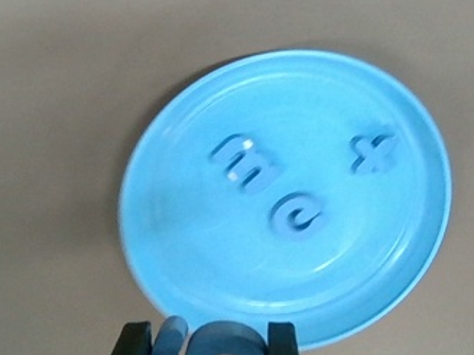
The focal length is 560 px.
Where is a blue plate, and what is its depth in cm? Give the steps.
Pixel: (285, 198)
Opposite edges: (128, 166), (445, 223)
Apparent span = √((445 − 128)² + (223 − 166)²) = 322 px
True span ≈ 19.5 cm
Depth = focal length × true span ÷ apparent span = 560 × 19.5 ÷ 322 = 33.9 cm
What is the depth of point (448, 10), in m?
0.324
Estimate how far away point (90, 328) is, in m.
0.369
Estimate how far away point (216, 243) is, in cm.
35.3
